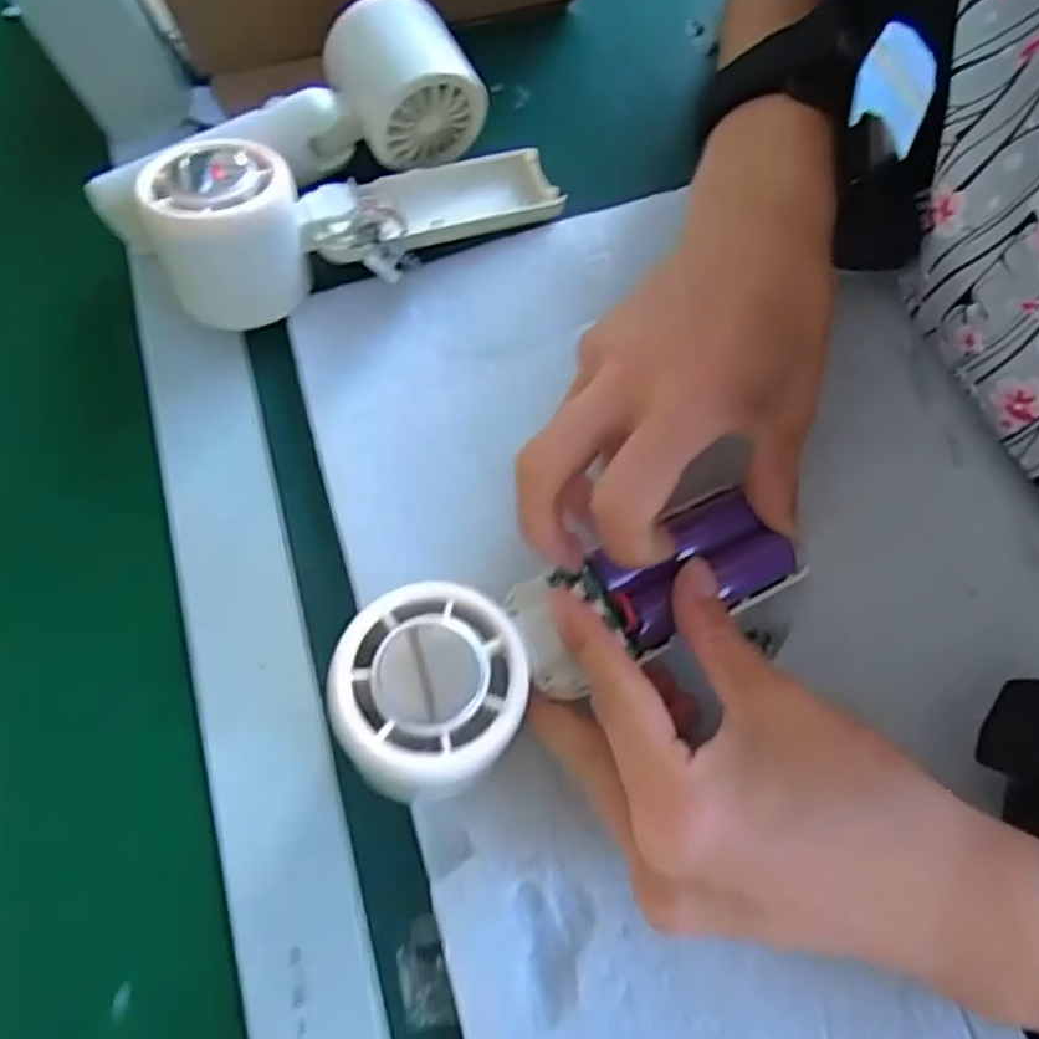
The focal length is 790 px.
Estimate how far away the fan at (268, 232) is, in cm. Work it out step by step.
Edge pixels: (135, 203), (564, 203)
True size ~ 18.2 cm
Size in the image = 564 - 135 = 429 px
Depth = focal length * true size / size in the image = 790 * 18.2 / 429 = 33.5 cm
